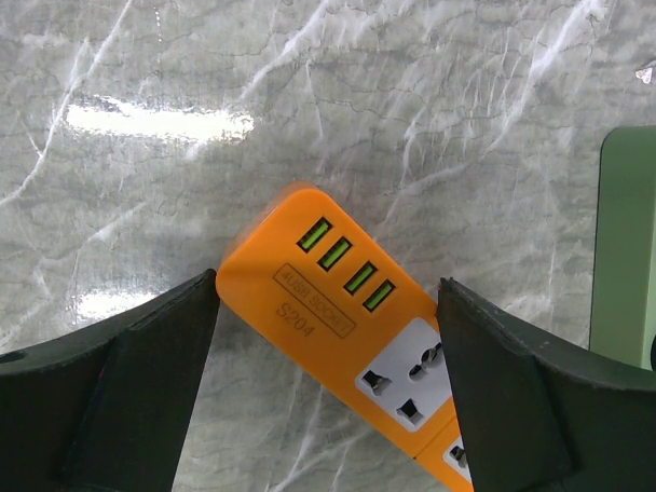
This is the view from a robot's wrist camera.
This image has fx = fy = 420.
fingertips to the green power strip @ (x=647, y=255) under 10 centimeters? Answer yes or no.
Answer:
No.
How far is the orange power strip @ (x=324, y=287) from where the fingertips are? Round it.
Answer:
1 centimeter.
